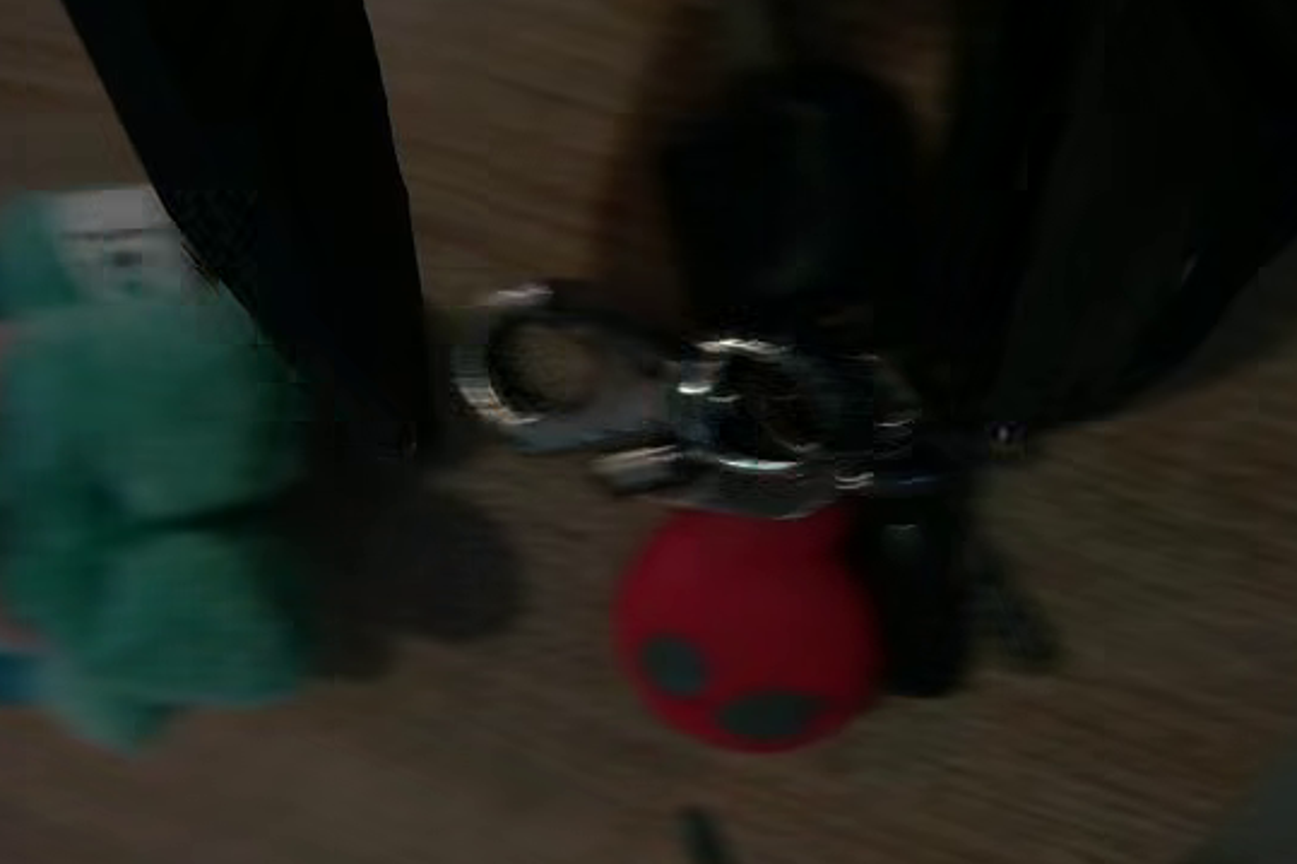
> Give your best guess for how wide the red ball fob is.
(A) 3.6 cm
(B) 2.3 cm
A
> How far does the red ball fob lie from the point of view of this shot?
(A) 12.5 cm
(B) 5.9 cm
A
